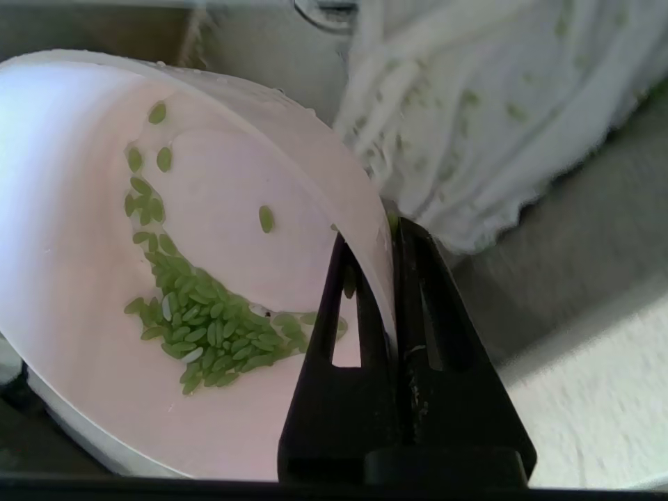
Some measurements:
what is distance of pixel (659,414) to the camera
Answer:
The camera is 22.4 centimeters from pixel (659,414).
So which is further, pixel (520,66) or pixel (609,321)?
Answer:
It's pixel (520,66).
Looking at this photo, what's the depth of pixel (437,53)?
Answer:
About 36.8 centimeters from the camera.
Of pixel (400,31) and pixel (616,354), which is a longer way from the camera?
Answer:
Pixel (400,31) lies farther out.
How far off is pixel (616,354) from pixel (659,414)?
Answer:
It's about 4.3 centimeters.
How far does pixel (8,362) lie from the point of view of this shot?
Answer:
The camera is 50.8 centimeters from pixel (8,362).
What distance separates pixel (520,66) from pixel (400,31)?
Answer:
I'd say 10.1 centimeters.
